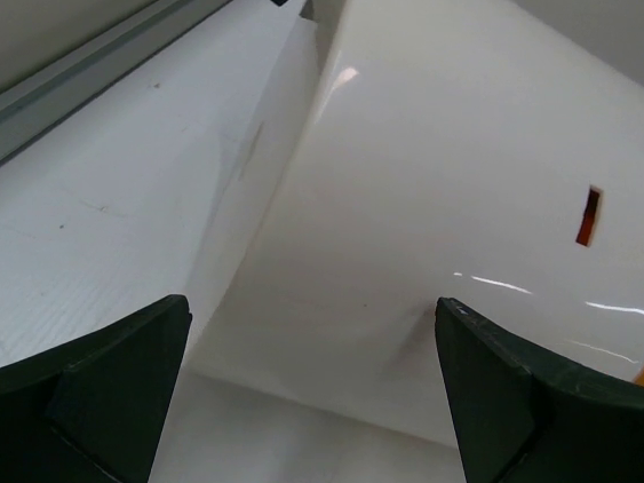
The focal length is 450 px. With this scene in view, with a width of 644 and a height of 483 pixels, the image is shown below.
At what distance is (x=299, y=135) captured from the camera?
0.425 feet

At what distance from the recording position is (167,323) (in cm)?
13.2

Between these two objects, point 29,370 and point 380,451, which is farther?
point 380,451

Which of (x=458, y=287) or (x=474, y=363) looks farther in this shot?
(x=458, y=287)

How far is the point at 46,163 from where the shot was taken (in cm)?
32.2

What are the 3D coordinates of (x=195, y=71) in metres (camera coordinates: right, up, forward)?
(-0.119, 0.158, 0.424)

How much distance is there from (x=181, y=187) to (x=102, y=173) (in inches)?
2.28

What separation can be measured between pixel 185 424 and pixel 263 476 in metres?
0.064

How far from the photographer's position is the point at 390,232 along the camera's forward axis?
0.137 meters

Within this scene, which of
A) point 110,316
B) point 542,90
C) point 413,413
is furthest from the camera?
point 110,316

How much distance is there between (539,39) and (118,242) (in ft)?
0.931

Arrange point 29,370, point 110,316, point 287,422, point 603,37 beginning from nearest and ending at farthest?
1. point 29,370
2. point 110,316
3. point 287,422
4. point 603,37

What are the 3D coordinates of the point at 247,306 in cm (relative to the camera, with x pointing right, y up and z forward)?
(-2.4, -2.1, 14.4)

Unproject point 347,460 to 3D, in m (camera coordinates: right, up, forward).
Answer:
(0.019, -0.163, 0.328)

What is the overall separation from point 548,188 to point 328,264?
80 mm

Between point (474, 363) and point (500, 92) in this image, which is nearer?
point (474, 363)

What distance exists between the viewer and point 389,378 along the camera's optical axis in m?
0.167

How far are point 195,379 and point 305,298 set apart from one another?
0.642 ft

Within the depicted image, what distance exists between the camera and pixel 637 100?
18.7 centimetres

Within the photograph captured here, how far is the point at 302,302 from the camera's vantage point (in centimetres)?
14.4

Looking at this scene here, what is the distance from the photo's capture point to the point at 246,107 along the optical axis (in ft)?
1.421

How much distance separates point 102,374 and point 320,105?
8.8 cm

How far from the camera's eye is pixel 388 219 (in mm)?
136
